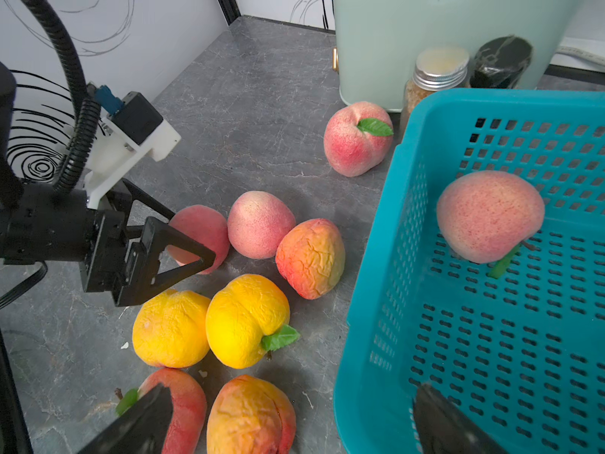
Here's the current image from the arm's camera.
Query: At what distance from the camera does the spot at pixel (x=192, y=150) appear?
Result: 430 mm
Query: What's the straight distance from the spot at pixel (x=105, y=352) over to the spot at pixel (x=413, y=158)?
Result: 399 mm
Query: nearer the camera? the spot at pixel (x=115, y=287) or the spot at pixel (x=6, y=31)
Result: the spot at pixel (x=115, y=287)
